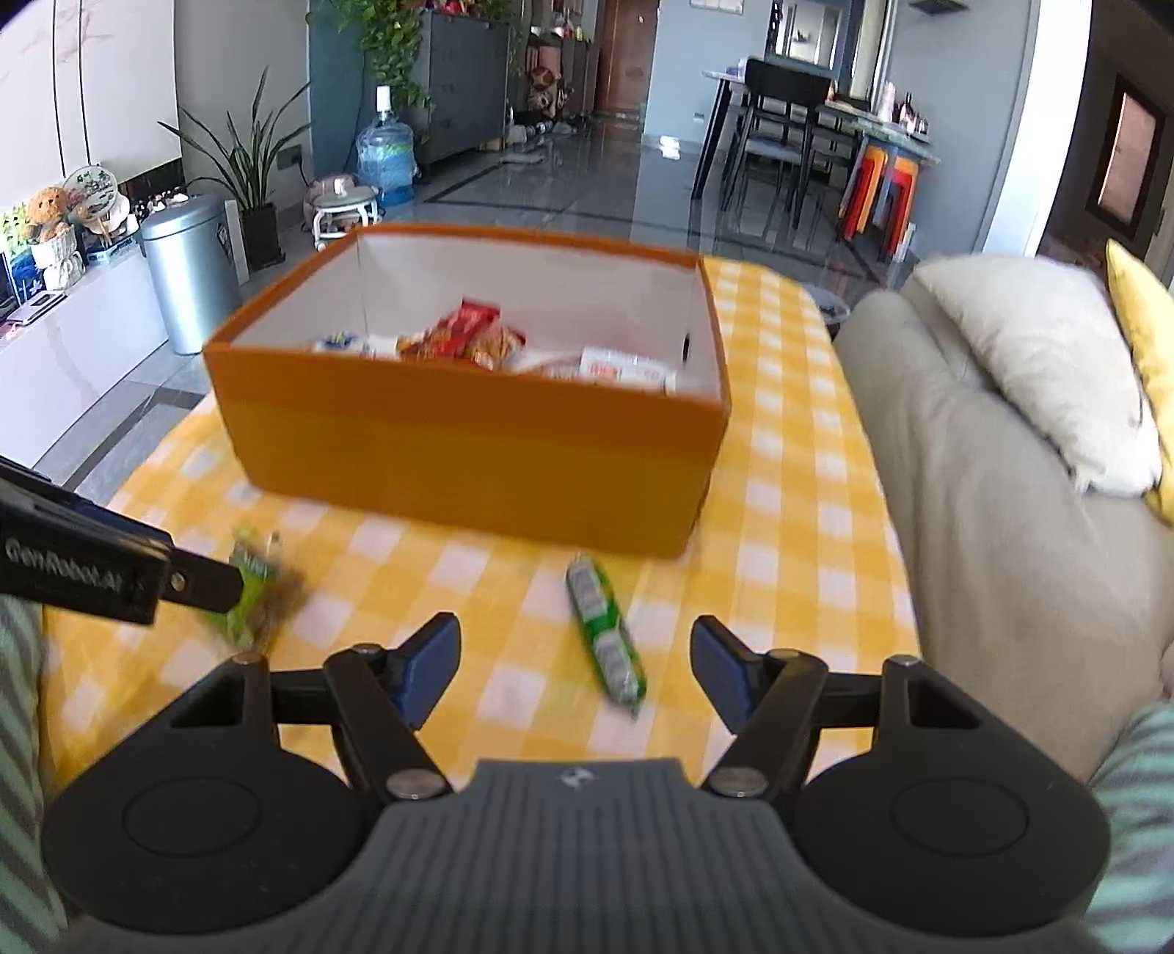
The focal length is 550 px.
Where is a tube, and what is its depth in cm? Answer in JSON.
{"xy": [606, 634], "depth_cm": 26.5}
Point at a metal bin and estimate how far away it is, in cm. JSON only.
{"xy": [191, 271], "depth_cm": 106.1}
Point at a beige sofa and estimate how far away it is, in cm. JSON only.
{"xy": [1013, 514], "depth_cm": 41.8}
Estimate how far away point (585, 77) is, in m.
4.506
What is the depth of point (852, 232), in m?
2.289
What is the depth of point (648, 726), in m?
0.251
